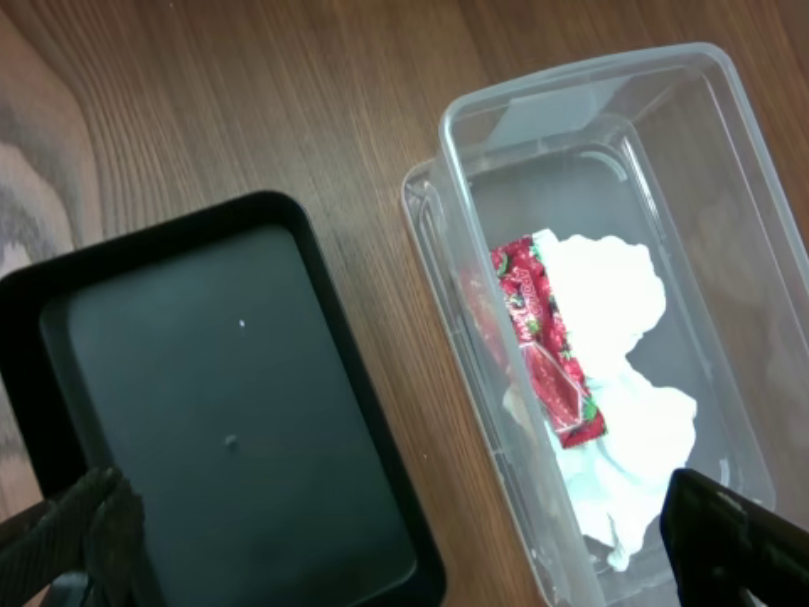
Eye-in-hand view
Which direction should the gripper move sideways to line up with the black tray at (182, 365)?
left
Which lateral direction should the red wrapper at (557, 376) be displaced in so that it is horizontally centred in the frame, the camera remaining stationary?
left
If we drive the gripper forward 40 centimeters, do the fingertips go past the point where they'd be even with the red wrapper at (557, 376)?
yes
